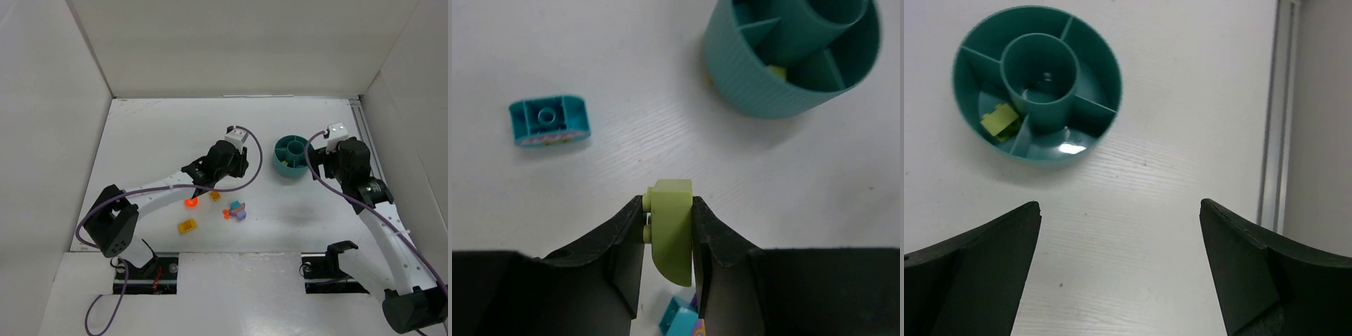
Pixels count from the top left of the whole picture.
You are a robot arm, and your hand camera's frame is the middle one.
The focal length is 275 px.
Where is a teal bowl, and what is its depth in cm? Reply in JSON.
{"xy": [767, 92], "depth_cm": 23.3}
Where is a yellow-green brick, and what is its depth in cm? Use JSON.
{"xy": [672, 234], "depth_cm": 13.0}
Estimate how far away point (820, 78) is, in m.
0.241
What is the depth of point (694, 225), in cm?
10.9
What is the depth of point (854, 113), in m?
0.344
